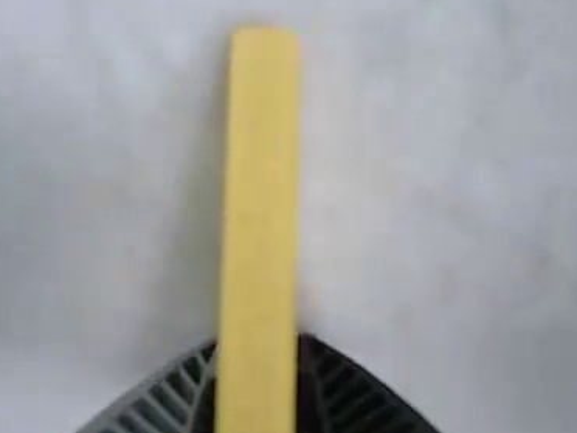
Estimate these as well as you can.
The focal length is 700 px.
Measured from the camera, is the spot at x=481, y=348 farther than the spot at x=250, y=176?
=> Yes.
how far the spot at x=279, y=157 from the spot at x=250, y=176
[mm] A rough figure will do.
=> 5 mm.
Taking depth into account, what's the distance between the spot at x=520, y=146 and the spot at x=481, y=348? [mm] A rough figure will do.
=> 43 mm.
